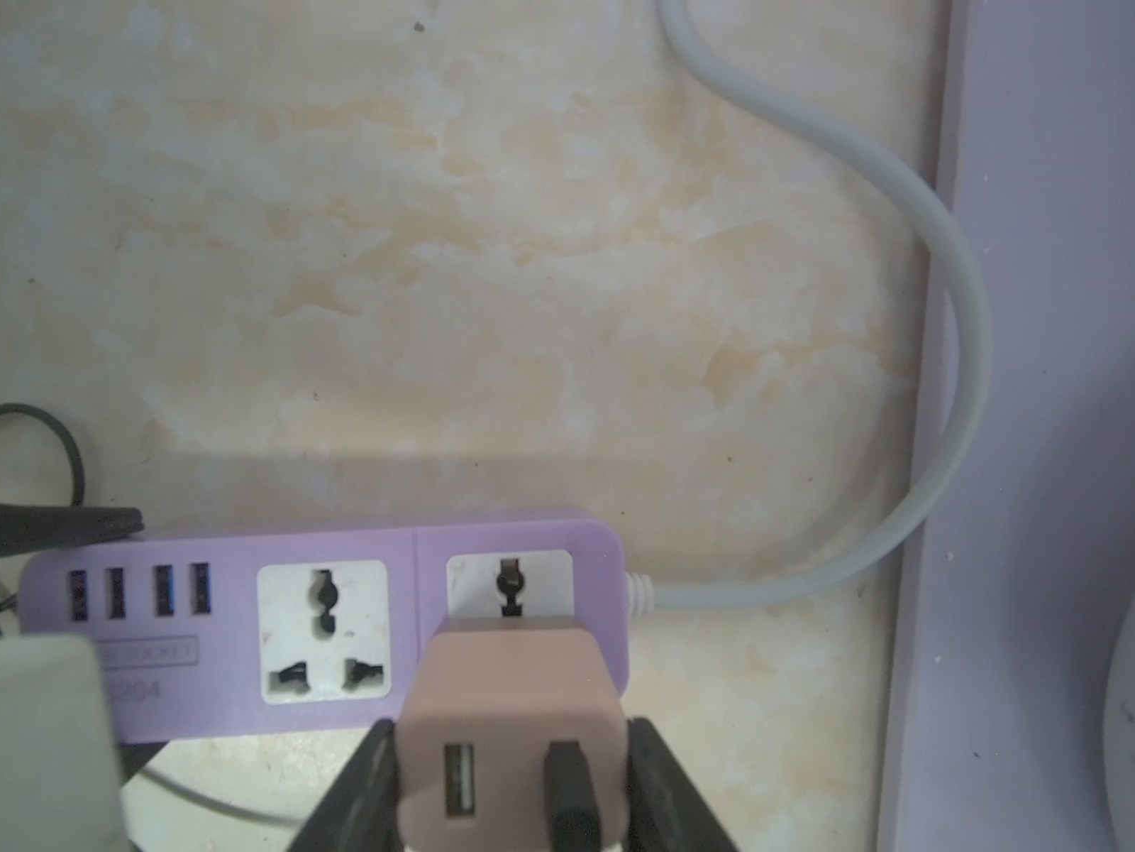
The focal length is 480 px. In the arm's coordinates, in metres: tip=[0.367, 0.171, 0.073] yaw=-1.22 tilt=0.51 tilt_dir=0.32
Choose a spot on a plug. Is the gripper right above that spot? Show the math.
Plug: at (508, 686)
Going straight down, the gripper lands at: (514, 711)
Error right in the image ≈ -0.001 m
Error up in the image ≈ 0.010 m
Image right, in the arm's axes = (cos(yaw), sin(yaw)) = (cos(-1.22), sin(-1.22)) = (0.344, -0.939)
Image up, in the arm's axes = (-sin(yaw), cos(yaw)) = (0.939, 0.344)
Move = error right · image right + error up · image up = -0.001 · (0.344, -0.939) + 0.010 · (0.939, 0.344) = (0.009, 0.004) m
Target = tip + move = (0.367, 0.171) + (0.009, 0.004) = (0.376, 0.175) m
Distance to move = √(0.009² + 0.004²) = 0.010 m
Lined up (within 0.02 m)? 0.010 < 0.02, so yes
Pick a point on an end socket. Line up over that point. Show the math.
End socket: at (509, 583)
Going straight down, the gripper lands at: (514, 711)
Error right in the image ≈ 0.000 m
Error up in the image ≈ 0.018 m
Image right, in the arm's axes = (cos(yaw), sin(yaw)) = (cos(-1.22), sin(-1.22)) = (0.344, -0.939)
Image up, in the arm's axes = (-sin(yaw), cos(yaw)) = (0.939, 0.344)
Move = error right · image right + error up · image up = 0.000 · (0.344, -0.939) + 0.018 · (0.939, 0.344) = (0.017, 0.006) m
Target = tip + move = (0.367, 0.171) + (0.017, 0.006) = (0.384, 0.177) m
Distance to move = √(0.017² + 0.006²) = 0.018 m
Lined up already (within 0.02 m)? 0.018 < 0.02, so yes
